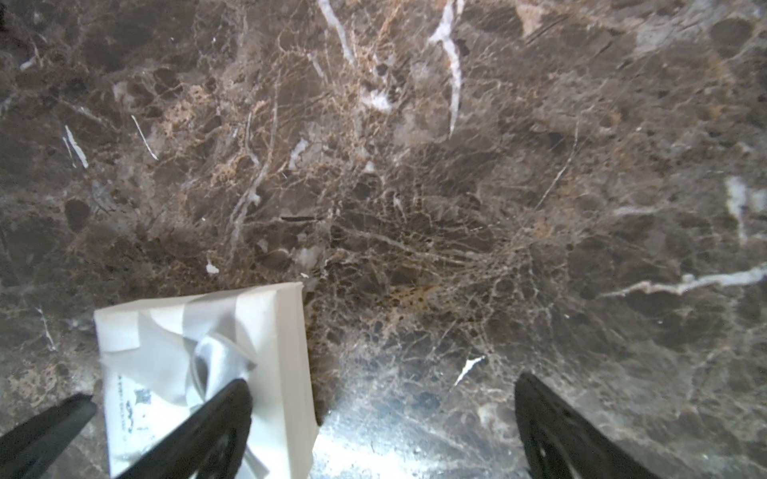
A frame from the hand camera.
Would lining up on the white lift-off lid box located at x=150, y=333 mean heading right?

No

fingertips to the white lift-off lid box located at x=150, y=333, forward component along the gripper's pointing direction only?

1.1 cm from the fingertips.

